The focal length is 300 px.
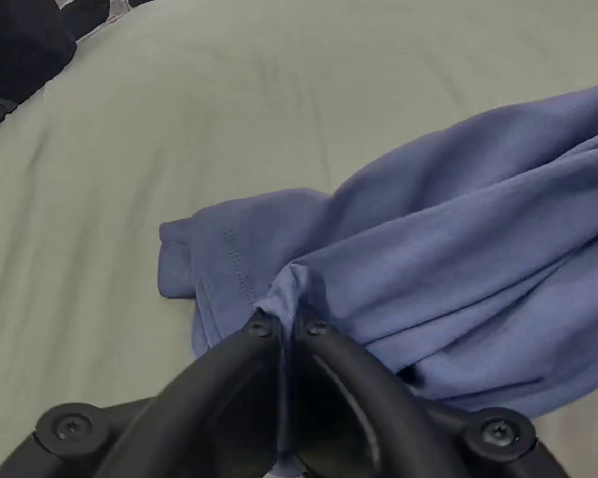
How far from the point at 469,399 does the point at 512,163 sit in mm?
103

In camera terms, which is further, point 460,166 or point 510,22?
point 510,22

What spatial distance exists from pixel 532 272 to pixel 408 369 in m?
0.062

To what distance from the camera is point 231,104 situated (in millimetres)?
220

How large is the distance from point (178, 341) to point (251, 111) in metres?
0.167

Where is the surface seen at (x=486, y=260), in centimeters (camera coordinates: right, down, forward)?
(7.3, 1.1, 10.3)

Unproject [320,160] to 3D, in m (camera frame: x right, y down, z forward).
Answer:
(0.013, -0.045, 0.170)

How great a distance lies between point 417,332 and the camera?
107mm

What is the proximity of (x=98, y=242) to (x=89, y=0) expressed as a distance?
1449 millimetres

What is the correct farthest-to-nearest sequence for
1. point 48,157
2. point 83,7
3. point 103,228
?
point 83,7, point 48,157, point 103,228

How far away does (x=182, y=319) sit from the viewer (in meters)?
0.136

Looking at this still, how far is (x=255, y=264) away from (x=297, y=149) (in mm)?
85

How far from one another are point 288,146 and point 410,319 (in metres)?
0.126

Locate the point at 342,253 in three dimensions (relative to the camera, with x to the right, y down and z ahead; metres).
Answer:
(0.017, 0.006, 0.113)

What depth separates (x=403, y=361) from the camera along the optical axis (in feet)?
0.340

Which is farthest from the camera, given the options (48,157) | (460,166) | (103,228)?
(48,157)

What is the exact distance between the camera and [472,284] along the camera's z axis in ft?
0.341

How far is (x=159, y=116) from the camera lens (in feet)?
0.771

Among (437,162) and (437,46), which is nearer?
(437,162)

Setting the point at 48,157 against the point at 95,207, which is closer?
the point at 95,207

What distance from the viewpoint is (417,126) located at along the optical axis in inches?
6.66

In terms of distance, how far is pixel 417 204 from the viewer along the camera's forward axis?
0.422ft

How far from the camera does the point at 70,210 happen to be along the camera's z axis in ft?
0.633
